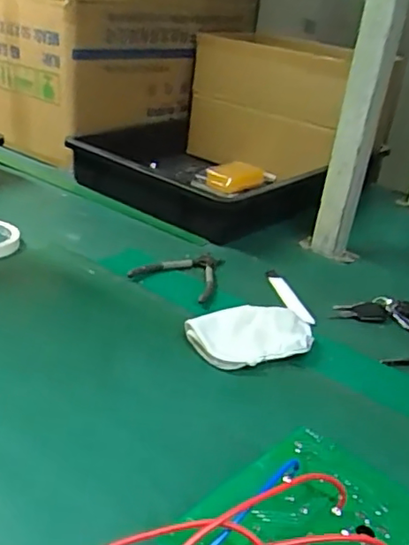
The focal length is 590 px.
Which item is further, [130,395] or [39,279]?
[39,279]

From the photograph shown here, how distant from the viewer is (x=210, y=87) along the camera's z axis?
1.138 meters

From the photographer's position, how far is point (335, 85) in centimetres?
101.8

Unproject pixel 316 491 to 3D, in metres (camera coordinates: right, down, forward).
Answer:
(0.075, 0.146, 0.386)

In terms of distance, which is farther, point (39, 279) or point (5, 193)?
point (5, 193)

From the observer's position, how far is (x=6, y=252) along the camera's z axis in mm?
765

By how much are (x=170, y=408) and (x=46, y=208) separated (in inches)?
18.96

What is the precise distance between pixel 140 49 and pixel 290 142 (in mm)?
319

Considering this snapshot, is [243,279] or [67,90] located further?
[67,90]

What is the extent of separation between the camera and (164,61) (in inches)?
44.47

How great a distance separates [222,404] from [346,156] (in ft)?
1.403

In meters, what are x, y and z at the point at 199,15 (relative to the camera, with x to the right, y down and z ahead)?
(-0.012, -0.501, 1.182)

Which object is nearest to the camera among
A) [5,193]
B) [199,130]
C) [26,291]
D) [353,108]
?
[26,291]

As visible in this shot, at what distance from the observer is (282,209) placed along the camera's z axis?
0.957 metres

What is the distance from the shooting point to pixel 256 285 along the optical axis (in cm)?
79.2

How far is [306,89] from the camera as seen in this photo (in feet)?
3.390

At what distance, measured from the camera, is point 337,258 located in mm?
872

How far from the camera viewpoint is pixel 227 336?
0.612 meters

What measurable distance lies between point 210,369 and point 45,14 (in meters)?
0.702

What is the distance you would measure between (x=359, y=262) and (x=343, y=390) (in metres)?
0.329

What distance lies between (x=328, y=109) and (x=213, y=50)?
25.0 cm

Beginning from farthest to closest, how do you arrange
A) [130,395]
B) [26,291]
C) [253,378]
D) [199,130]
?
[199,130]
[26,291]
[253,378]
[130,395]

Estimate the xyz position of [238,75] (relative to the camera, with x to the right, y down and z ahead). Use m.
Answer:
(0.060, -0.355, 1.091)
